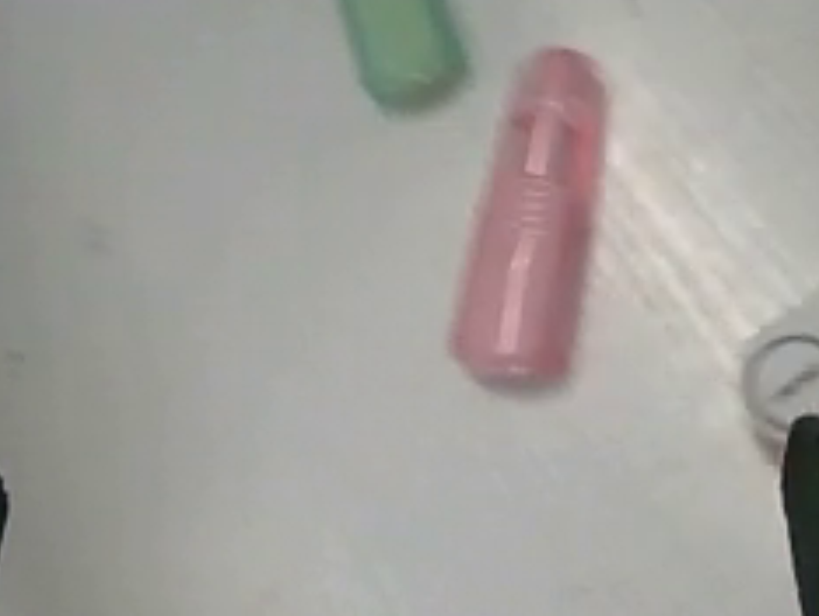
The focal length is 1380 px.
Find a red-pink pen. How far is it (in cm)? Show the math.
Position in the image: (516, 334)
Edge pixels: (505, 382), (565, 52)
Size in the image = sqrt((565 - 505)^2 + (382 - 52)^2) = 335 px
Physical size: about 8.5 cm
Distance = focal length * physical size / size in the image = 1380 * 8.5 / 335 = 35.0 cm
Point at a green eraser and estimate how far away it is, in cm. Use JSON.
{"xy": [397, 19], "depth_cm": 36.2}
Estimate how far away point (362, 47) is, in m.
0.37
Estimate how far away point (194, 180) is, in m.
0.38
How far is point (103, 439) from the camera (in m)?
0.37
